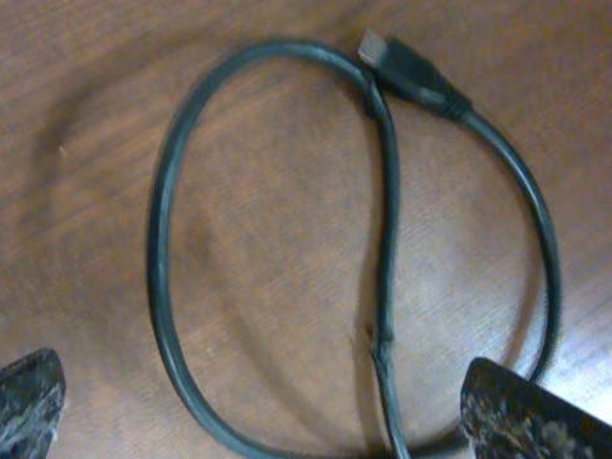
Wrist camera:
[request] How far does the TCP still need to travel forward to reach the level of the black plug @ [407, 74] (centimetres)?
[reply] 8.2 centimetres from the fingertips.
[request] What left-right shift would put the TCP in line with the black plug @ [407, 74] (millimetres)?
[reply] For the black plug @ [407, 74]: 48 millimetres right.
